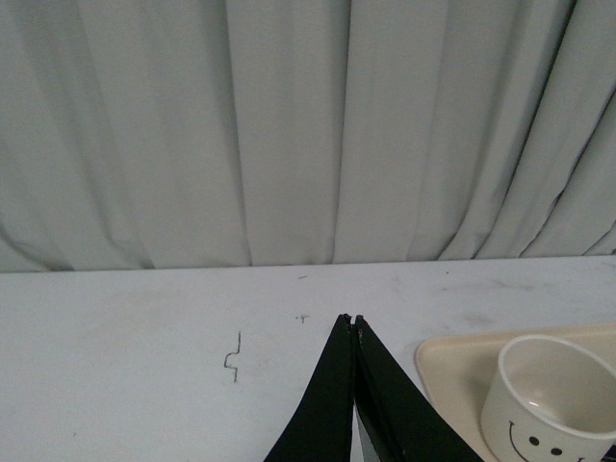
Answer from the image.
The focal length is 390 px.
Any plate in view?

Yes.

